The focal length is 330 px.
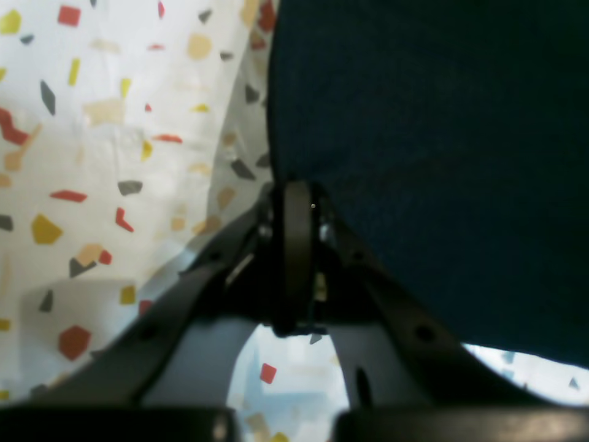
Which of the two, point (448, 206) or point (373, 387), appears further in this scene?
point (448, 206)

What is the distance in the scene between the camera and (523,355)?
166 mm

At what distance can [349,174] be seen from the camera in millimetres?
153

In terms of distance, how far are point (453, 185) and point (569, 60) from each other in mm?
92

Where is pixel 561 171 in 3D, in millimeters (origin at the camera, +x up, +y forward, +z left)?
(25, 170, -136)

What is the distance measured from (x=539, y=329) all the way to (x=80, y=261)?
0.221 meters

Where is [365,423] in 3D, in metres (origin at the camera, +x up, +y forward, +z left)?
(-0.023, 0.038, -0.008)

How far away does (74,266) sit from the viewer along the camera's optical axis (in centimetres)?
14.7

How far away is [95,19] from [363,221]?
15.4 centimetres

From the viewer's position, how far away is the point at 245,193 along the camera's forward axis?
0.519 ft

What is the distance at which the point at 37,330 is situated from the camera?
14.4 centimetres

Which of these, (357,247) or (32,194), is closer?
(357,247)

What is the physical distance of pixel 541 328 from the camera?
165mm

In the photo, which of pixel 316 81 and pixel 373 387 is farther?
pixel 316 81

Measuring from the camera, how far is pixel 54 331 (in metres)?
0.145

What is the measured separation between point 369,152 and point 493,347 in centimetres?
11.1

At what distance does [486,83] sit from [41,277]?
22.7 cm

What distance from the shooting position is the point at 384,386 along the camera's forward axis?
6.6cm

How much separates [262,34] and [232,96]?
0.111ft

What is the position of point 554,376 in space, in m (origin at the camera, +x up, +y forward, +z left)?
(-0.079, 0.169, -0.133)

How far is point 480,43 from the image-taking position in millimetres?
165
